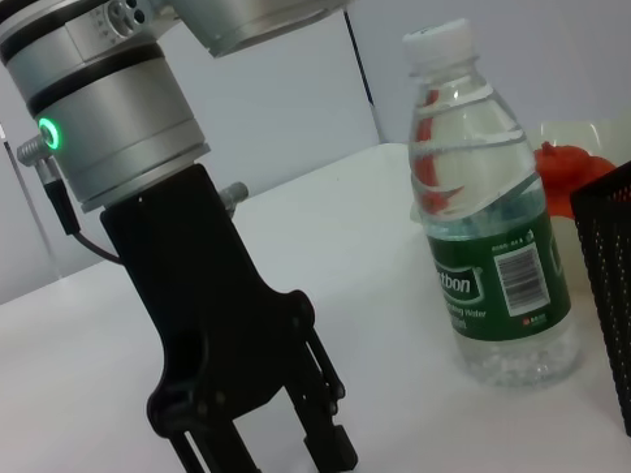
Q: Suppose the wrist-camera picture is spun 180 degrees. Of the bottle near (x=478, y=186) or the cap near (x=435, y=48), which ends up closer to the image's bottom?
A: The cap.
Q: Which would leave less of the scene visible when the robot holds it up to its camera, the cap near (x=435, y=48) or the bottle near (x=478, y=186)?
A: The bottle.
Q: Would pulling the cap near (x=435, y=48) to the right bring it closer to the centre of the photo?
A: No.
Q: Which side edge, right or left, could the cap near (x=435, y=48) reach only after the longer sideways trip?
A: Left.
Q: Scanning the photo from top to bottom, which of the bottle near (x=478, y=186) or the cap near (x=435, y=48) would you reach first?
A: The cap.
